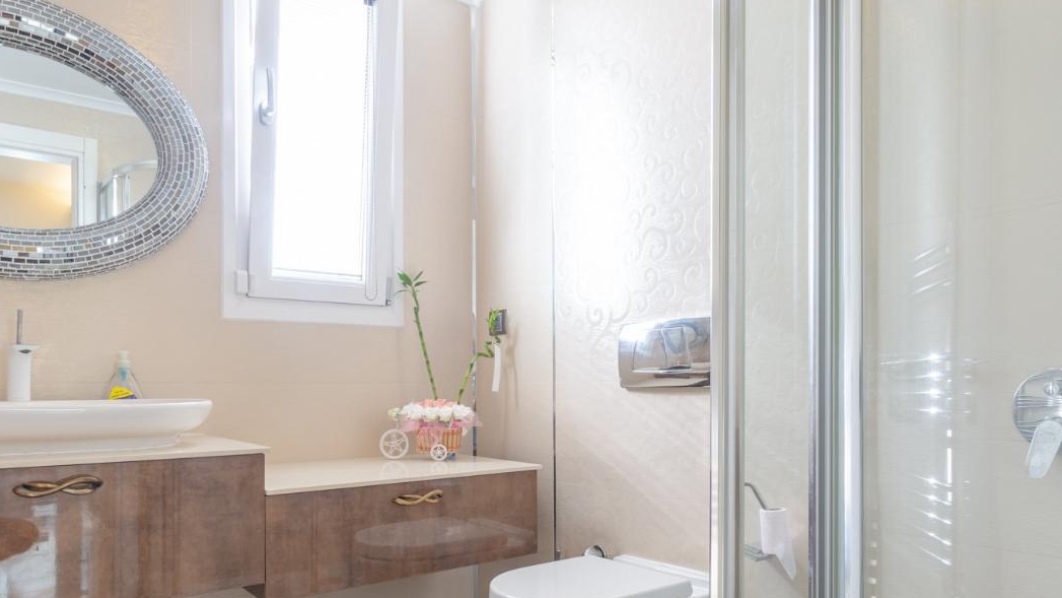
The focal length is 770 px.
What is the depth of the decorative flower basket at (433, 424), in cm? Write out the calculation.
Opposite edges: (389, 415), (477, 422)
Physical span ≈ 28.0 cm
Span in pixels = √((477 - 389)² + (422 - 415)²) = 88 px
Depth = focal length · physical span / span in pixels = 770 · 28.0 / 88 = 245.0 cm
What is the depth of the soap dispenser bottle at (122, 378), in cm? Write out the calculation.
Opposite edges: (122, 351), (122, 399)
Physical span ≈ 12.8 cm
Span in pixels = 399 - 351 = 48 px
Depth = focal length · physical span / span in pixels = 770 · 12.8 / 48 = 205.3 cm
